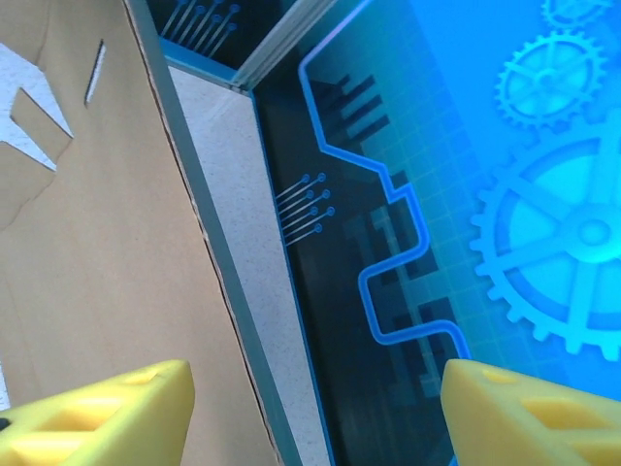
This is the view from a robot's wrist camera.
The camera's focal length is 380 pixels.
- Estimate the camera's range to the spot at [465, 212]. Use meters.
- That's 0.553 m.
- I want to know how far the spot at [250, 239] is from the camera. Use meters.
- 0.726 m, roughly.
- what is distance of the spot at [471, 230] to the camera
Use meters.
- Looks like 0.545 m.
- Let me know the depth of the spot at [475, 94]. Use meters.
- Depth: 0.554 m.
- distance camera the spot at [582, 87]
Use meters.
- 0.463 m.
